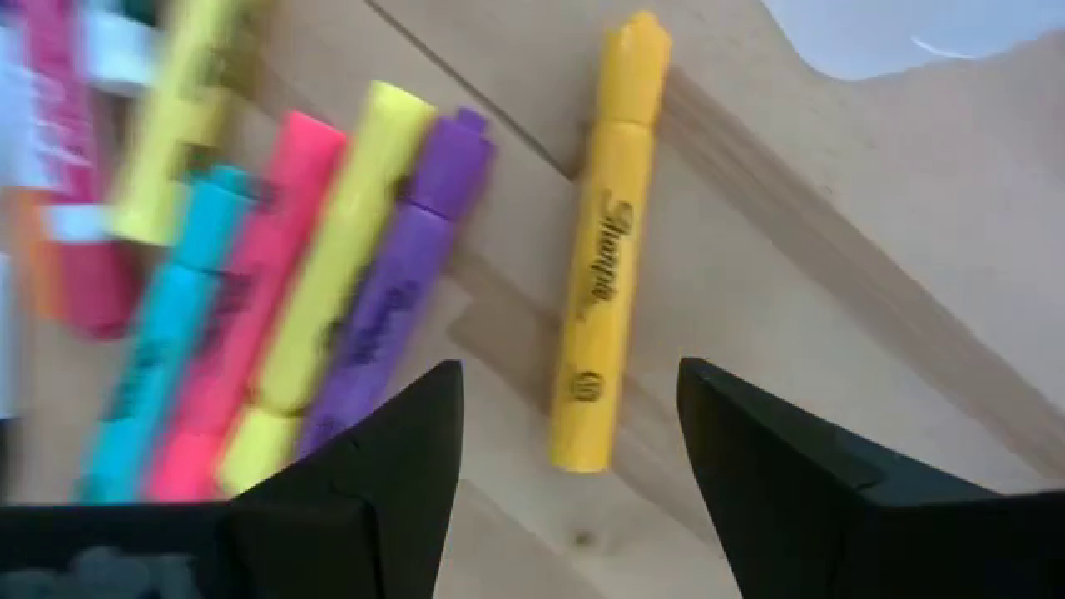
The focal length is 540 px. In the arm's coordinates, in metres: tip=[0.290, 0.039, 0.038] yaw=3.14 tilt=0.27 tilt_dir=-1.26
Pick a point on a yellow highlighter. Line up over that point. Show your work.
Yellow highlighter: pixel (589, 371)
Going straight down, the gripper lands at: (579, 353)
Gap right in the image ≈ 0.002 m
Gap up in the image ≈ -0.005 m
Image right, in the arm's axes = (cos(yaw), sin(yaw)) = (cos(3.14), sin(3.14)) = (-1.000, 0.002)
Image up, in the arm's axes = (-sin(yaw), cos(yaw)) = (-0.002, -1.000)
Move = gap right × image right + gap up × image up = 0.002 × (-1.000, 0.002) + (-0.005) × (-0.002, -1.000) = (-0.002, 0.005) m
New position = tip + move = (0.290, 0.039) + (-0.002, 0.005) = (0.288, 0.044) m
Distance to move = √((-0.002)² + 0.005²) = 0.005 m
Lined up before moving (within 0.02 m)? 0.005 < 0.02, so yes
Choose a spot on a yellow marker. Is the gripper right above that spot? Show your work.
Yellow marker: pixel (396, 115)
Going straight down, the gripper lands at: (579, 353)
Gap right in the image ≈ -0.048 m
Gap up in the image ≈ 0.062 m
Image right, in the arm's axes = (cos(yaw), sin(yaw)) = (cos(3.14), sin(3.14)) = (-1.000, 0.002)
Image up, in the arm's axes = (-sin(yaw), cos(yaw)) = (-0.002, -1.000)
Move = gap right × image right + gap up × image up = -0.048 × (-1.000, 0.002) + 0.062 × (-0.002, -1.000) = (0.048, -0.062) m
New position = tip + move = (0.290, 0.039) + (0.048, -0.062) = (0.338, -0.023) m
Distance to move = √(0.048² + (-0.062)²) = 0.078 m
Lined up (within 0.02 m)? 0.078 ≥ 0.02, so no
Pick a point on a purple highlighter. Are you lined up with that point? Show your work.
Purple highlighter: pixel (456, 150)
Going straight down, the gripper lands at: (579, 353)
Gap right in the image ≈ -0.033 m
Gap up in the image ≈ 0.053 m
Image right, in the arm's axes = (cos(yaw), sin(yaw)) = (cos(3.14), sin(3.14)) = (-1.000, 0.002)
Image up, in the arm's axes = (-sin(yaw), cos(yaw)) = (-0.002, -1.000)
Move = gap right × image right + gap up × image up = -0.033 × (-1.000, 0.002) + 0.053 × (-0.002, -1.000) = (0.033, -0.053) m
New position = tip + move = (0.290, 0.039) + (0.033, -0.053) = (0.323, -0.014) m
Distance to move = √(0.033² + (-0.053)²) = 0.062 m
Lined up (within 0.02 m)? 0.062 ≥ 0.02, so no
